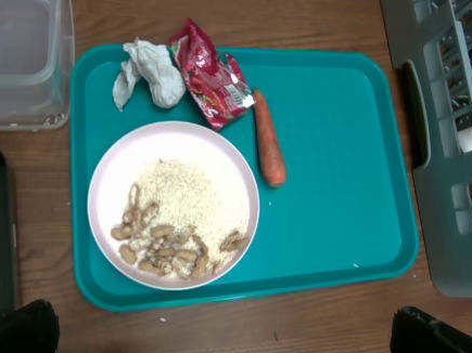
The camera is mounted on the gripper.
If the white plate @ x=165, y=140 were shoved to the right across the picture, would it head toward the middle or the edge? The middle.
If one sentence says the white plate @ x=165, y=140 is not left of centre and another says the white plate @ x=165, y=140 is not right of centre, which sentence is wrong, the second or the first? The first.
